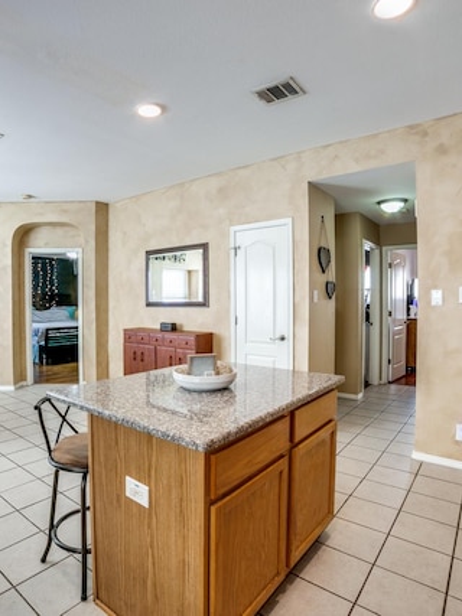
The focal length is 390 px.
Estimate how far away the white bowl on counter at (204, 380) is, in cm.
183.1
